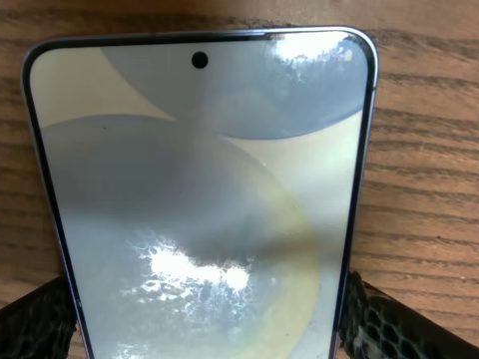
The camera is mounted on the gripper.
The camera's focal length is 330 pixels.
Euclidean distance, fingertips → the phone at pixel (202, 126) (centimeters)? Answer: Approximately 5.0 centimetres.
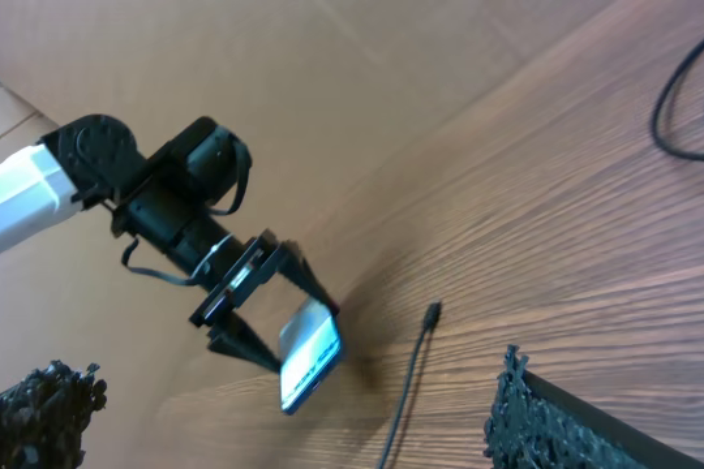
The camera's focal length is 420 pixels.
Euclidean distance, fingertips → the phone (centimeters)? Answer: Approximately 30.1 centimetres.
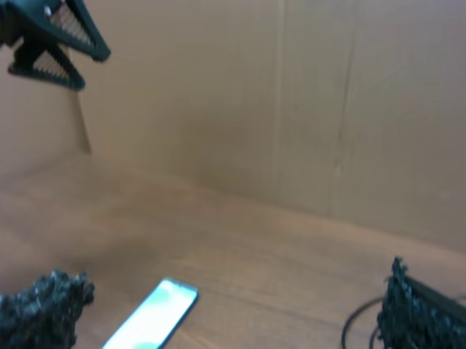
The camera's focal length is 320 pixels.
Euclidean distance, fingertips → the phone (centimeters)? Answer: Approximately 43.4 centimetres.
